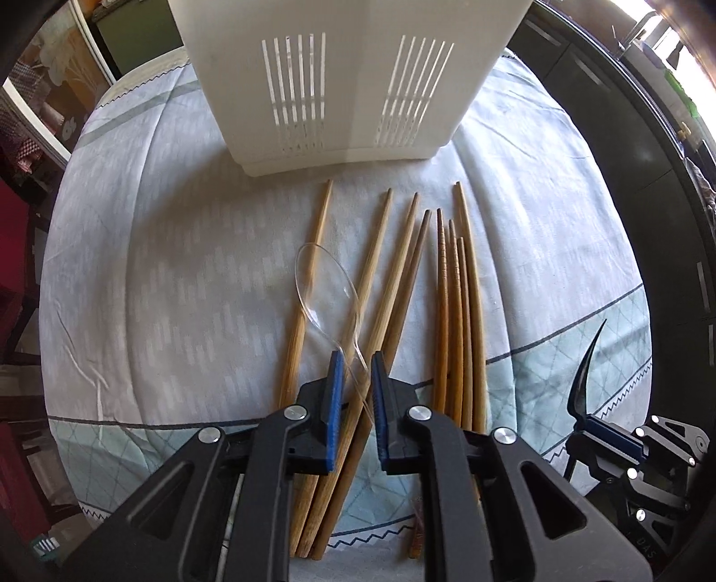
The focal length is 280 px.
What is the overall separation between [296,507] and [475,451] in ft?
0.372

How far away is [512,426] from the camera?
0.140m

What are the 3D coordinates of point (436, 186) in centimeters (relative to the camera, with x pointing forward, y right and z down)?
(16.7, 5.3, -7.1)

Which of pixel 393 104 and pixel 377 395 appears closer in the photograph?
pixel 377 395

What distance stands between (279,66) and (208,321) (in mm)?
132

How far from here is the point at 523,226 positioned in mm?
169

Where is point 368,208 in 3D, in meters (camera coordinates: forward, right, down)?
(0.158, 0.007, -0.050)

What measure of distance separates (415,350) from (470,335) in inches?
1.32

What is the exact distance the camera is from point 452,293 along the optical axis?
0.152m

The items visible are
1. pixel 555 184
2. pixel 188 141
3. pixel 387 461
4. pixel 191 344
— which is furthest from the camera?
pixel 555 184

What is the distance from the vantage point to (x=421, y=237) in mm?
157

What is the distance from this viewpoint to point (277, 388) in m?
0.135

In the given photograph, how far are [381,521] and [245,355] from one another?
0.421 ft

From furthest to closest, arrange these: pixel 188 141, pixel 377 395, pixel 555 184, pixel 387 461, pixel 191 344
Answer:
pixel 555 184
pixel 188 141
pixel 191 344
pixel 377 395
pixel 387 461

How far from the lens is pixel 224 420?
5.02 inches

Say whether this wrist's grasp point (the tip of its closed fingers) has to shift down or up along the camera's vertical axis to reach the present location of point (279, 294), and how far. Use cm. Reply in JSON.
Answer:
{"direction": "up", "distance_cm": 3.4}

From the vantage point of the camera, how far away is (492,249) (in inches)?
6.37

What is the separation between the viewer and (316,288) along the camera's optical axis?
0.146m

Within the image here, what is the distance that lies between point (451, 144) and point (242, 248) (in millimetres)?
164

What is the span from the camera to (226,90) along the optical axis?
0.084 m

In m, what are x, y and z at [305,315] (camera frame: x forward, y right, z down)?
(0.143, -0.026, 0.012)

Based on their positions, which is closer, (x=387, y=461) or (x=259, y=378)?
(x=387, y=461)

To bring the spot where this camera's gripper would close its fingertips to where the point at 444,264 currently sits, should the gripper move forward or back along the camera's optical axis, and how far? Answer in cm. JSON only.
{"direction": "forward", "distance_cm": 2.3}

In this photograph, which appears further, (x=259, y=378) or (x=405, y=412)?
(x=259, y=378)

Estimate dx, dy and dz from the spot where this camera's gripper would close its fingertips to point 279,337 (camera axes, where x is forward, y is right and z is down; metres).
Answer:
(0.009, -0.040, -0.012)

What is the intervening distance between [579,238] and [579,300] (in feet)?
0.186

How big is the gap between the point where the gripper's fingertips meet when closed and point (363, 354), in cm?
1.2
